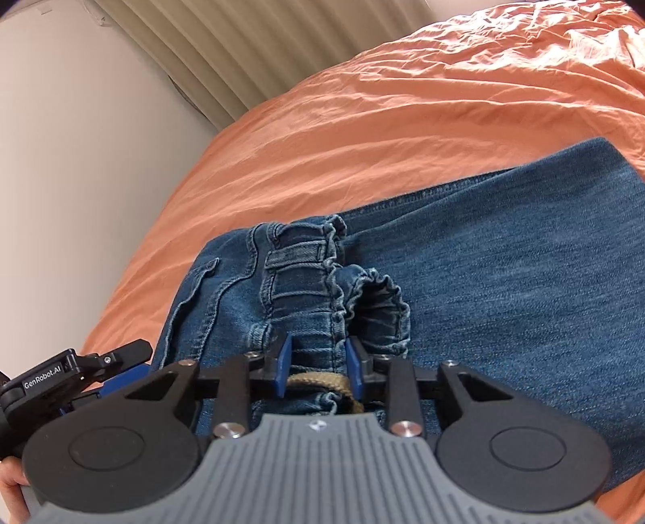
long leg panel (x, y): x=524, y=282
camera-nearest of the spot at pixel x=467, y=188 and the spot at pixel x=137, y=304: The spot at pixel x=467, y=188
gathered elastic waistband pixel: x=322, y=282
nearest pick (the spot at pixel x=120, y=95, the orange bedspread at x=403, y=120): The orange bedspread at x=403, y=120
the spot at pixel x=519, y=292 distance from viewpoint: 0.15 m
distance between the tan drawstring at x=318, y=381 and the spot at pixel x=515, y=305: 0.12 m
